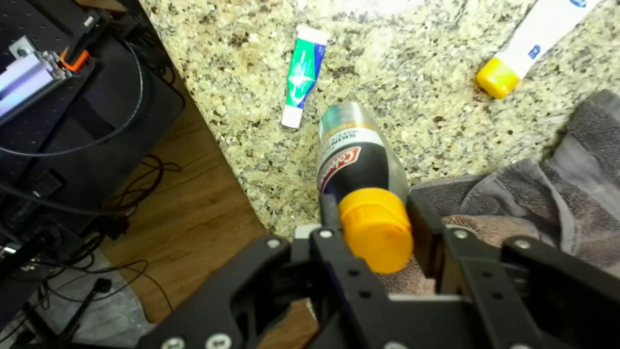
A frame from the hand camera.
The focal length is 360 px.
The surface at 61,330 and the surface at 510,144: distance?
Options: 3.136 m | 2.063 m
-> 2.063 m
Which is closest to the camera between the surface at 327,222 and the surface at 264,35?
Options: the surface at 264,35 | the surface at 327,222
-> the surface at 327,222
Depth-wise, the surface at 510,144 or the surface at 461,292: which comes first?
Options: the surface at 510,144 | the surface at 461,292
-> the surface at 461,292
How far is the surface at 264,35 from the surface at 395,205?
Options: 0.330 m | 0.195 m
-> 0.330 m
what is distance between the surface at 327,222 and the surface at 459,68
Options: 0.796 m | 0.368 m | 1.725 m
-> 0.368 m
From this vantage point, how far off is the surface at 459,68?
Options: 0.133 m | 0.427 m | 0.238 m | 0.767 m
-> 0.427 m
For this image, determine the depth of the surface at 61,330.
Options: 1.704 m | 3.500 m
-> 1.704 m
